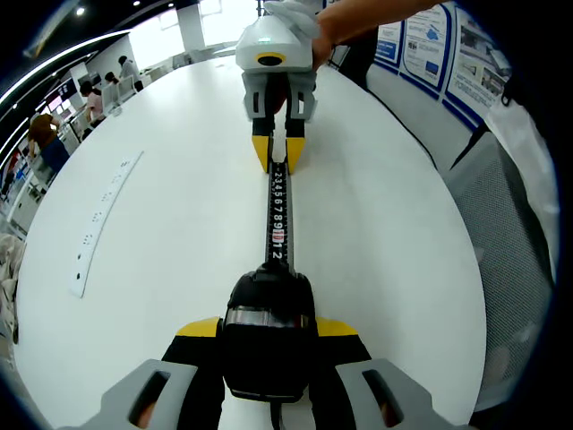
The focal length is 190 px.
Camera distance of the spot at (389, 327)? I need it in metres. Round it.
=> 0.14 meters.
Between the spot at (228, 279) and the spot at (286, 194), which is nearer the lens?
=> The spot at (228, 279).
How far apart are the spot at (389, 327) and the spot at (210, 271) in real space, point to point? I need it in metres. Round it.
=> 0.18 meters.
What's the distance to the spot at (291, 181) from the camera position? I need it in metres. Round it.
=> 0.23 meters.
